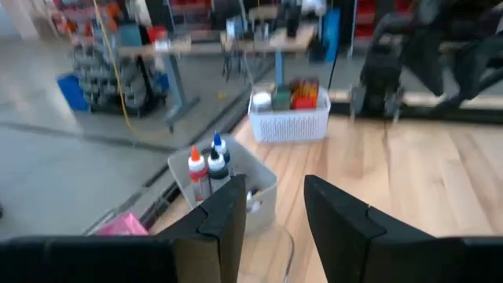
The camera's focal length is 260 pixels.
| the blue cap near [217, 141] lateral offset from jaws (cm) | left 7.7 |
| gripper tip distance to the grey bin near [247, 165] (cm) | 38.9 |
| the blue cap near [217, 141] depth estimate (cm) | 46.2 |
